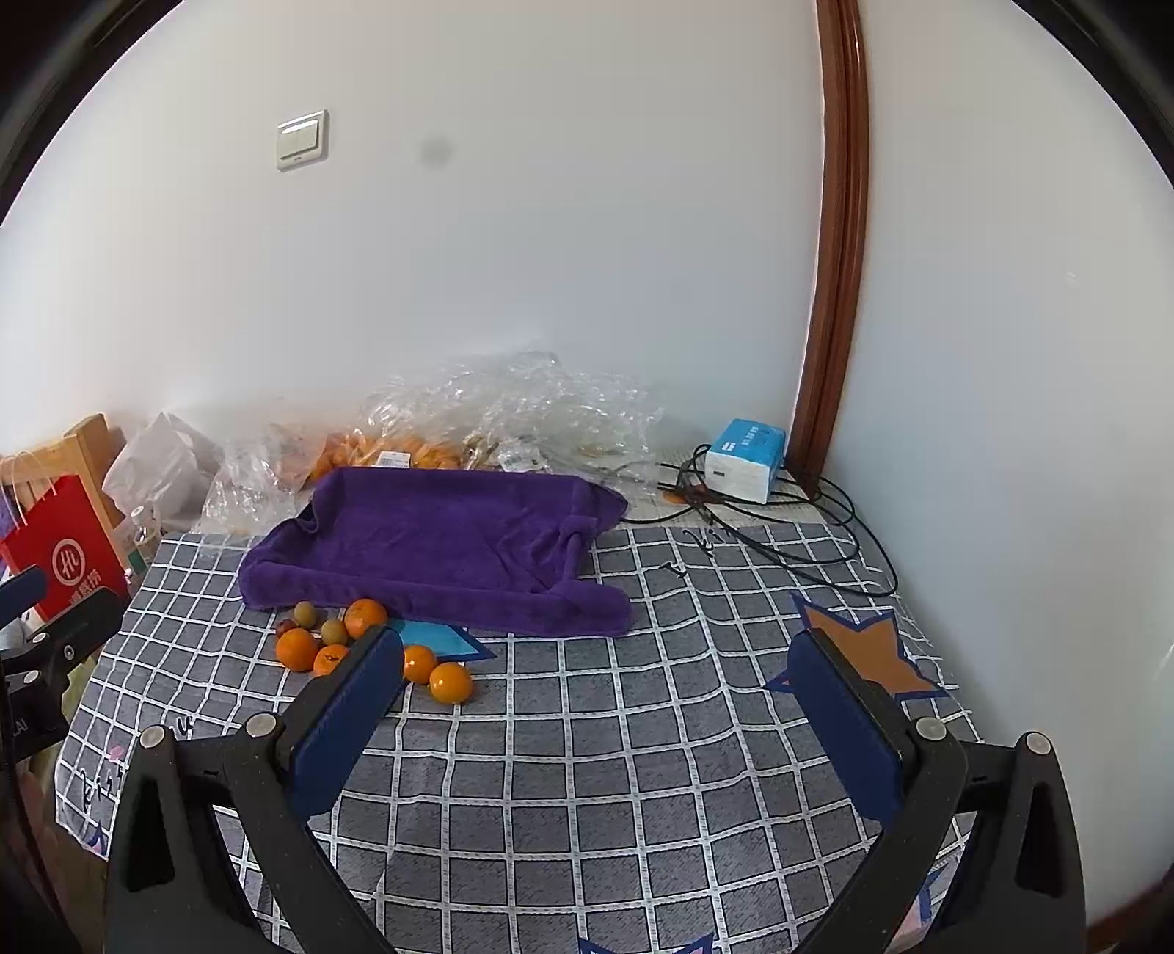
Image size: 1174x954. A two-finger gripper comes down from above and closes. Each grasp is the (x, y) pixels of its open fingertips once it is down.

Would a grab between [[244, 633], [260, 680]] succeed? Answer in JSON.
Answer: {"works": false, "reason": "misses"}

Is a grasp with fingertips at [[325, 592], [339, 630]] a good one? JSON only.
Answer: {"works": false, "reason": "misses"}

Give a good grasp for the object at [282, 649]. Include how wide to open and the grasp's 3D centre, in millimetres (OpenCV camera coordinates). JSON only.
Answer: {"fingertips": [[291, 627], [304, 669]], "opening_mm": 54, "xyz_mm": [-262, 130, 317]}

